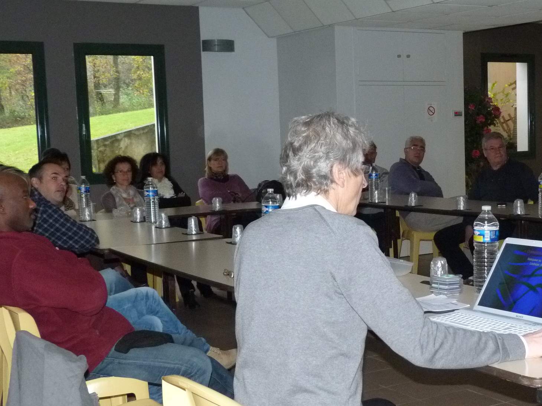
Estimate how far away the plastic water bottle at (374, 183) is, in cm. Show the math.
Edge pixels: (373, 164), (373, 202)
True size: about 35.2 cm
Size in pixels = 202 - 164 = 38 px
Focal length: about 790 px
Depth = focal length * true size / size in pixels = 790 * 35.2 / 38 = 731.8 cm
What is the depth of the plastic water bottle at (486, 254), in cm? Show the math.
Edge pixels: (482, 205), (480, 290)
True size: about 32.1 cm
Size in pixels = sqrt((482 - 480)^2 + (290 - 205)^2) = 85 px
Depth = focal length * true size / size in pixels = 790 * 32.1 / 85 = 298.3 cm
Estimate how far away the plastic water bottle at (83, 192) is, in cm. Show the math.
Edge pixels: (82, 176), (85, 207)
True size: about 25.8 cm
Size in pixels = sqrt((85 - 82)^2 + (207 - 176)^2) = 31 px
Depth = focal length * true size / size in pixels = 790 * 25.8 / 31 = 657.5 cm
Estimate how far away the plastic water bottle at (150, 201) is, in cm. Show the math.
Edge pixels: (149, 177), (152, 224)
True size: about 33.8 cm
Size in pixels = sqrt((152 - 149)^2 + (224 - 177)^2) = 47 px
Depth = focal length * true size / size in pixels = 790 * 33.8 / 47 = 568.1 cm
